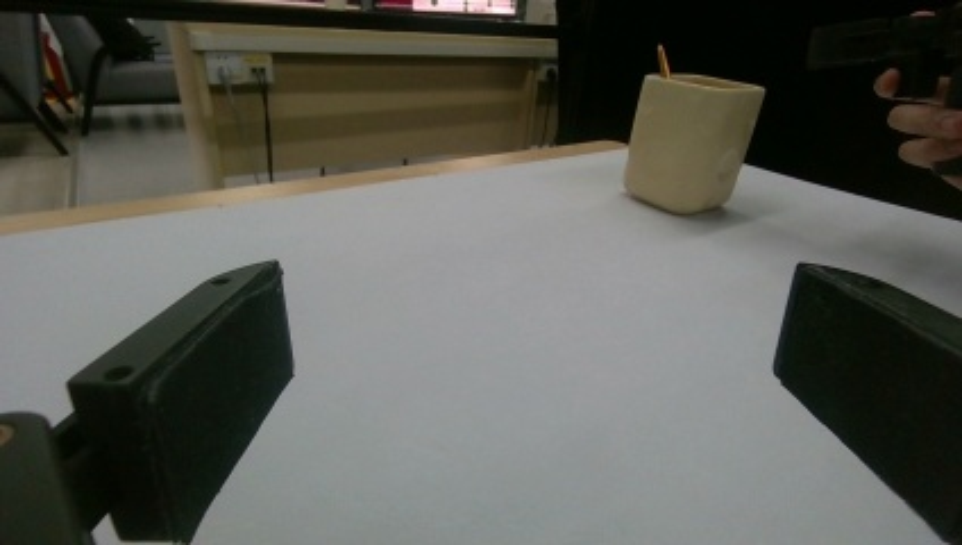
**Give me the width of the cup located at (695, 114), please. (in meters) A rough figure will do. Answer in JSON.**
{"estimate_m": 0.10}

